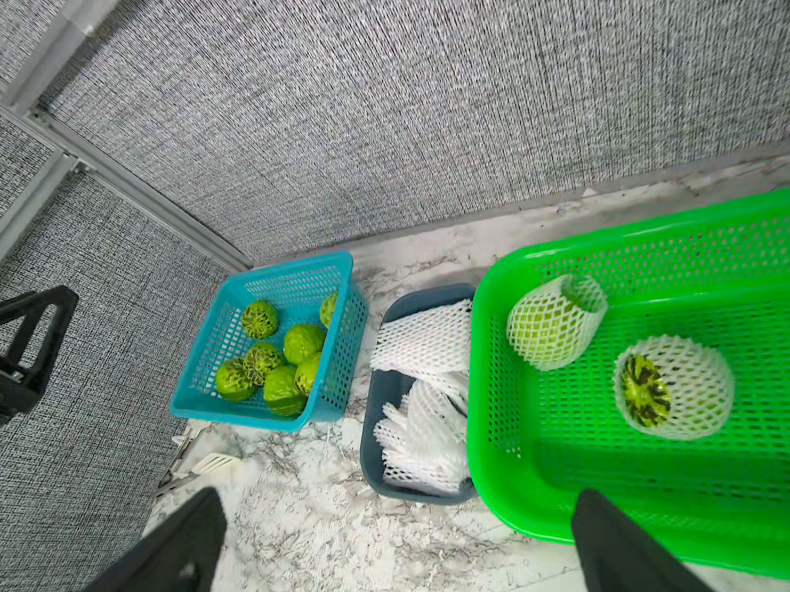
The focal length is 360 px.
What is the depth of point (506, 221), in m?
0.57
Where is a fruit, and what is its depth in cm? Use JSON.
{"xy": [258, 321], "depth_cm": 69.0}
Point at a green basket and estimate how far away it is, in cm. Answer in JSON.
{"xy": [788, 278], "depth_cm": 33.6}
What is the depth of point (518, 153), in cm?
48.3
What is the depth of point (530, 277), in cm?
40.7
